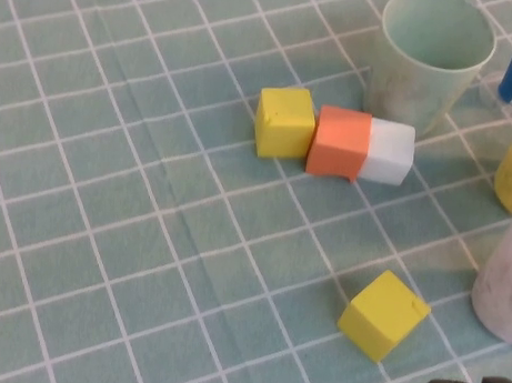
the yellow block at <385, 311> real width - 1.8 in
